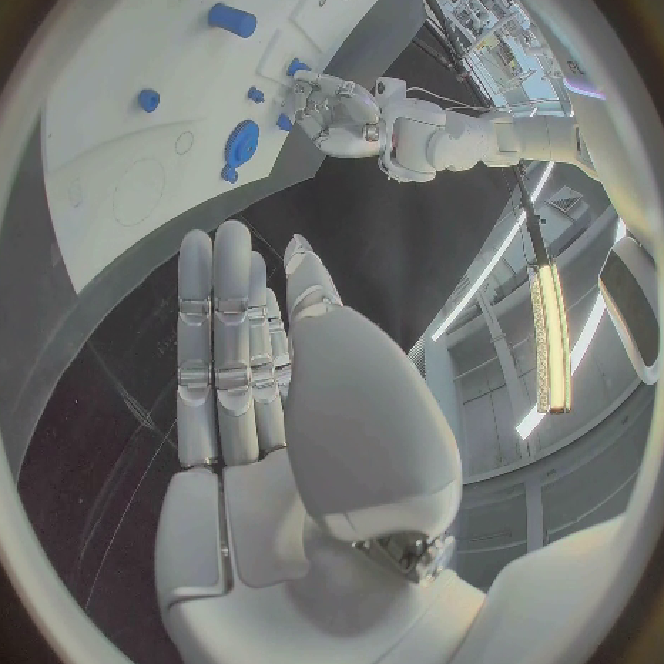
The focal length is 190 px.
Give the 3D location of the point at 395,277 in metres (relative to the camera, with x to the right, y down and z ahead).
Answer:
(0.404, -0.277, 1.165)

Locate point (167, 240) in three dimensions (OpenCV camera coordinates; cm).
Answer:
(-22.8, -10.3, 19.4)

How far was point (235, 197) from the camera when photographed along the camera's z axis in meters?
0.306

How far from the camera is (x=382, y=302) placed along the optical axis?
1.248 m

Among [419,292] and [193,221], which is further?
[419,292]

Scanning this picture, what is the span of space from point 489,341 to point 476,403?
2.467 ft

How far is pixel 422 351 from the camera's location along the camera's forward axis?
2061 millimetres

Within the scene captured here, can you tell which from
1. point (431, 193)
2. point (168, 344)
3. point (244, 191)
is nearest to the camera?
point (244, 191)

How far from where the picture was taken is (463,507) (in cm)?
133.3

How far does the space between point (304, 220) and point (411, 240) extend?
0.640 m

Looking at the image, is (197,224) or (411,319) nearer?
(197,224)

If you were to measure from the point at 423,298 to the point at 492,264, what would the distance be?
148.5 cm

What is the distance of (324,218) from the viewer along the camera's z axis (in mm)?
1010

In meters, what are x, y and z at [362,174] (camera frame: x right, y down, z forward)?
(0.171, -0.676, 0.893)

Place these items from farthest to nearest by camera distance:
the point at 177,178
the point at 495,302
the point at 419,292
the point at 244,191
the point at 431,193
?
the point at 495,302 → the point at 419,292 → the point at 431,193 → the point at 244,191 → the point at 177,178

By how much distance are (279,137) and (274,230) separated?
78.1 cm

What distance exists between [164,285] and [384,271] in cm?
116.4

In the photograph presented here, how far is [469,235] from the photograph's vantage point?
102.3 centimetres

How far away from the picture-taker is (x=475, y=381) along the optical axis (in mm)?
2345

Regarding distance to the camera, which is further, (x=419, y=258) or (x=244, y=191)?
(x=419, y=258)

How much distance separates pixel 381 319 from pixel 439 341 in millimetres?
1643

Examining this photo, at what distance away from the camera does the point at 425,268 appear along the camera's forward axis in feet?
3.720

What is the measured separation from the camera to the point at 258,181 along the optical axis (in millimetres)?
346
